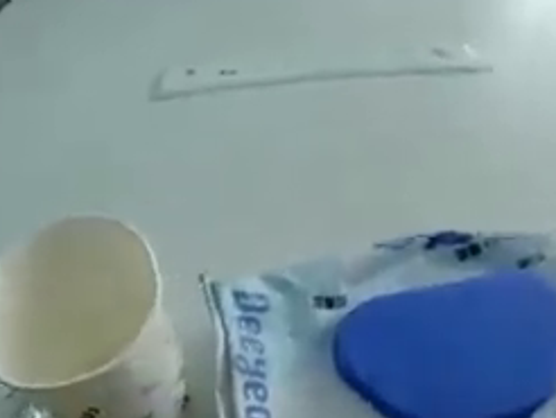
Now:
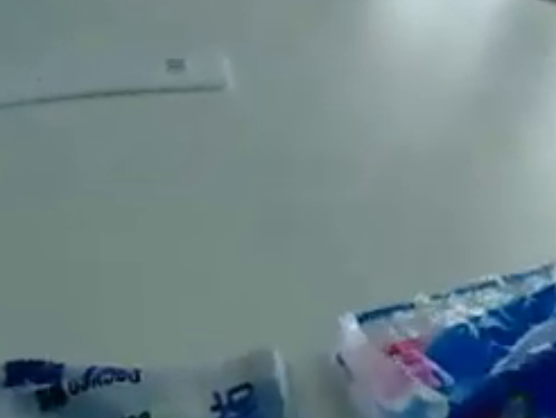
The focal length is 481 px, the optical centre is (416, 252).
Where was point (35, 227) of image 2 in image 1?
[395, 157]
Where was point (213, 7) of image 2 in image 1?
[433, 6]
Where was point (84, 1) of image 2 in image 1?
[314, 0]
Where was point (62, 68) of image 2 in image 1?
[340, 52]
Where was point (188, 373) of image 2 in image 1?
out of view
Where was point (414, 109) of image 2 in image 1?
out of view
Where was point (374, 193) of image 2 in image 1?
out of view
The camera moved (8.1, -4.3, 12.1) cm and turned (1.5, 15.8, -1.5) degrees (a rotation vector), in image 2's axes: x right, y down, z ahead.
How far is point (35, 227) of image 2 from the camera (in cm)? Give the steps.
In image 1: (395, 157)
Lens distortion: too large to triangulate
Depth by eye ≈ 16.9 cm
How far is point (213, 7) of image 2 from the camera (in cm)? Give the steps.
In image 1: (433, 6)
Lens distortion: too large to triangulate
Depth by eye ≈ 39.5 cm
